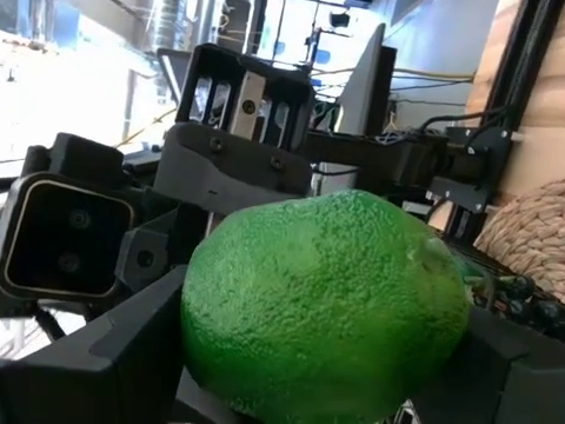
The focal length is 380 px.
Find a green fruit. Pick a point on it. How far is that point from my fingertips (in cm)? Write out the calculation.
Where the fingertips would meet: at (288, 280), depth ≈ 10.9 cm
Green fruit: at (324, 302), depth ≈ 6.6 cm
Ahead = object depth - fingertip depth = 6.6 - 10.9 = -4.3 cm
Right of the fingertips ≈ 0.2 cm
Down from the fingertips ≈ -0.4 cm
Total distance = √(ahead² + right² + down²) = √((-4.3)² + 0.2² + (-0.4)²) = 4.3 cm
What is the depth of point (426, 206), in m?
0.804
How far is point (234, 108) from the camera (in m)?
0.168
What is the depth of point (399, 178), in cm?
55.8
